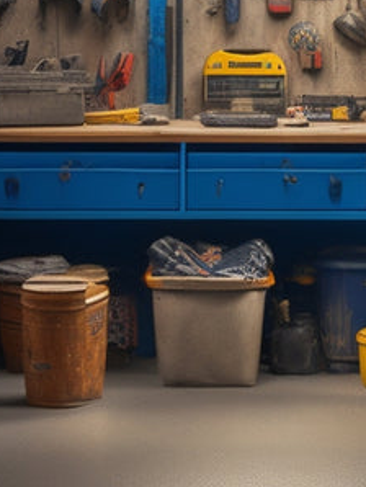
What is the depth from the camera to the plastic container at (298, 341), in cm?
521.5
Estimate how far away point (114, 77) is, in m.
5.781
